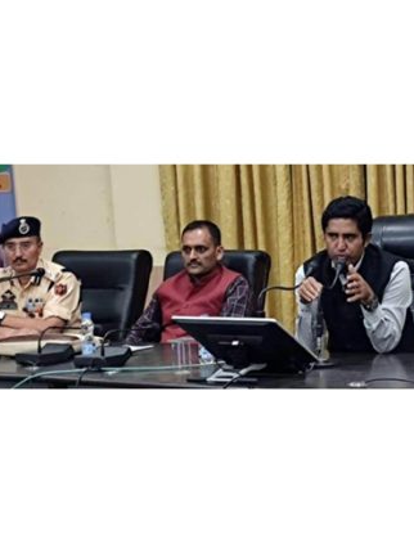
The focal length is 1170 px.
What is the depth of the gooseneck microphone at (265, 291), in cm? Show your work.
Edge pixels: (254, 309), (314, 259)
Physical size parallel to the image plane ≈ 28.8 cm
Apparent size = sqrt((314 - 254)^2 + (309 - 259)^2) = 78 px
Depth = focal length * physical size / apparent size = 1170 * 28.8 / 78 = 432.0 cm
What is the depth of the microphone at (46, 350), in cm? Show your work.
Edge pixels: (14, 356), (76, 353)
Physical size parallel to the image plane ≈ 19.7 cm
Apparent size = sqrt((76 - 14)^2 + (356 - 353)^2) = 62 px
Depth = focal length * physical size / apparent size = 1170 * 19.7 / 62 = 371.8 cm
